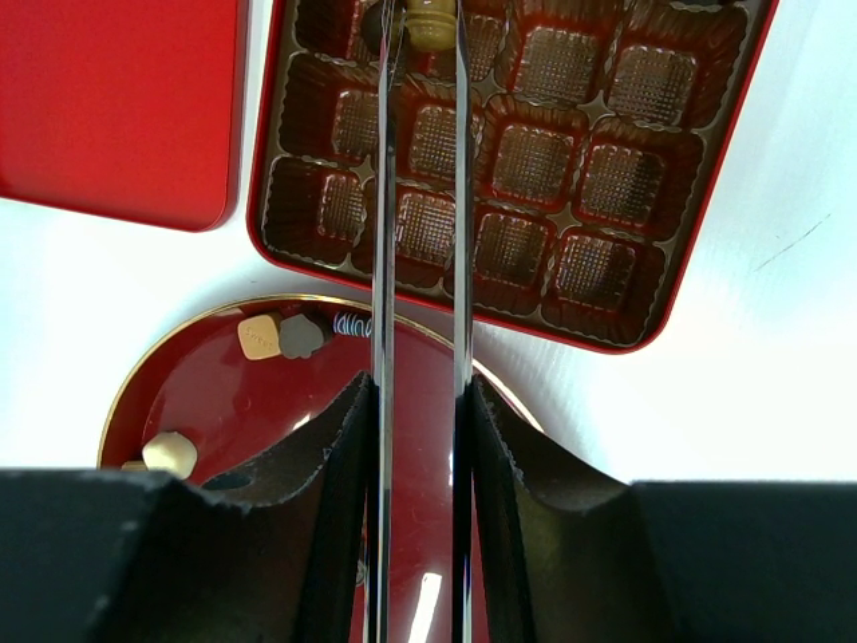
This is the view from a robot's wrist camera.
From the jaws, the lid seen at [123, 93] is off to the left as seen in the photo.
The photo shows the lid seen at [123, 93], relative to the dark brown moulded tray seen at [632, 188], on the left.
